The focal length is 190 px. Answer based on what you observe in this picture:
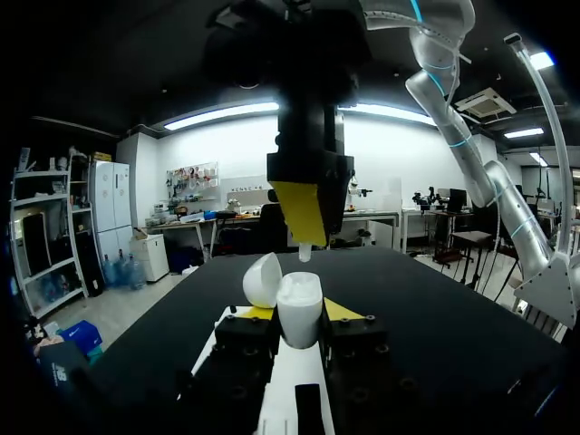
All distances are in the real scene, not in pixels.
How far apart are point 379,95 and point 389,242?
248.3 cm

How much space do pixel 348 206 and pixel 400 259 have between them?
7.452 ft

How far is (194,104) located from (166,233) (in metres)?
2.297

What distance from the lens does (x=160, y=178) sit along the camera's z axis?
9.421ft

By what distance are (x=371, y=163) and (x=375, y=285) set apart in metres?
3.111

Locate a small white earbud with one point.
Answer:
(305,255)

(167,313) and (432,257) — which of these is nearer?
(167,313)

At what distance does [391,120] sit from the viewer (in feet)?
9.843

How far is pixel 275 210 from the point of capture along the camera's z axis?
2098 millimetres

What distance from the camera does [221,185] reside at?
2965 mm

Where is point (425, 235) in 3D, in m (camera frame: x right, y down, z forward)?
(2.463, 0.141, 3.298)

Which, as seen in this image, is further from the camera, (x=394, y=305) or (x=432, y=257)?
(x=432, y=257)

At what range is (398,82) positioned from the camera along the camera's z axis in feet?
7.814

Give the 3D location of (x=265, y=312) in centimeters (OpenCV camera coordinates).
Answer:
(-2.0, 4.6, 9.7)

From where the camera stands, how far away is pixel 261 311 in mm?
98

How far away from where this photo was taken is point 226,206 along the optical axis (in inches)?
118.15

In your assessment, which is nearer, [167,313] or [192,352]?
[192,352]

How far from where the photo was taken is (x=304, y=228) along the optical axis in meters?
0.093
